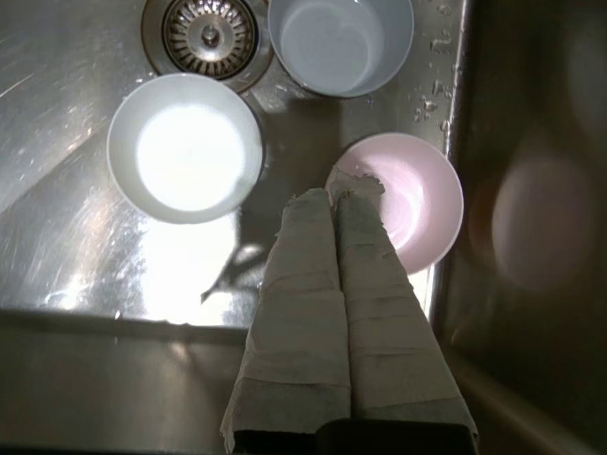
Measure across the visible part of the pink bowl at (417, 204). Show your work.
Real span ≈ 12.2 cm
Edge pixels: (360, 140), (452, 243)
Span in the image = sqrt((452 - 360)^2 + (243 - 140)^2) = 138 px
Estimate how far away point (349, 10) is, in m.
0.41
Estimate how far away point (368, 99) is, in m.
0.43
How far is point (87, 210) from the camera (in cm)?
39.7
